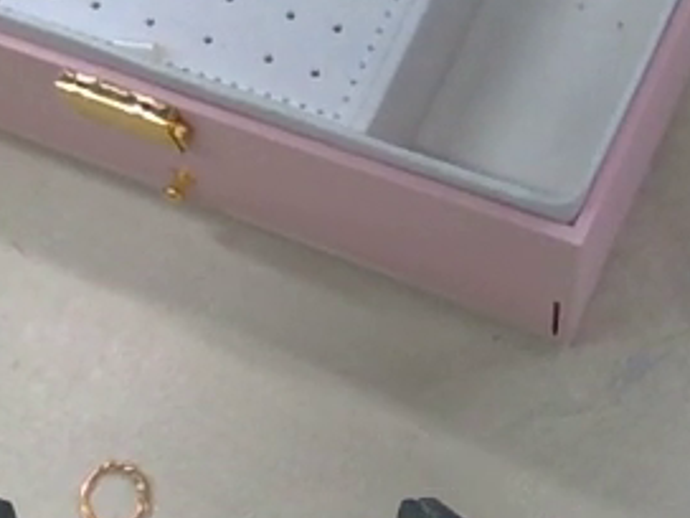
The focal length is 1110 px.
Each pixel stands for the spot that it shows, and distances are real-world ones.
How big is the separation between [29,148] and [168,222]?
0.057 m

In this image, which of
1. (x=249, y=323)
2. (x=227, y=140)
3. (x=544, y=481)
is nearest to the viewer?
(x=227, y=140)

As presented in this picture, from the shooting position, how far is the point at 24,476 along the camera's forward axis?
1.037 ft

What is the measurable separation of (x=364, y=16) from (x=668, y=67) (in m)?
0.067

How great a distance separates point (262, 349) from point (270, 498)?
0.044 m

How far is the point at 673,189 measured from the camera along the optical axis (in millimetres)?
316

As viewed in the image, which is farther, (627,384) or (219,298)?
(219,298)

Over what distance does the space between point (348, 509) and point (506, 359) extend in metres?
0.059

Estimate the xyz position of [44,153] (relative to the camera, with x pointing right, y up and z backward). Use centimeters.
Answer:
(-9.7, 3.4, -35.2)

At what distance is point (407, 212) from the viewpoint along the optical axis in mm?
259

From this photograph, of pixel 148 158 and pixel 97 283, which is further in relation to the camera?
pixel 97 283

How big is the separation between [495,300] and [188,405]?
92 millimetres

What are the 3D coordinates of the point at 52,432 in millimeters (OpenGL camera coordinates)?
(-88, -52, -320)

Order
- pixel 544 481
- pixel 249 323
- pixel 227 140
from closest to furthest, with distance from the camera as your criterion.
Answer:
pixel 227 140, pixel 544 481, pixel 249 323

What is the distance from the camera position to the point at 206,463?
0.309 metres

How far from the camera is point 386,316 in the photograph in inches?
12.43

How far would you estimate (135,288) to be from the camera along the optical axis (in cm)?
33.1

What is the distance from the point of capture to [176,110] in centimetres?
26.3

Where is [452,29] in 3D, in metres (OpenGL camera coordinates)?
(0.025, 0.054, -0.279)

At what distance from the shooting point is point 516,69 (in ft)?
0.944

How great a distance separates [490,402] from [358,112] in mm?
95

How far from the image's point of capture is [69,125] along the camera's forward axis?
12.43 inches

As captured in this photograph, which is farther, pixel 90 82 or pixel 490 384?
pixel 490 384
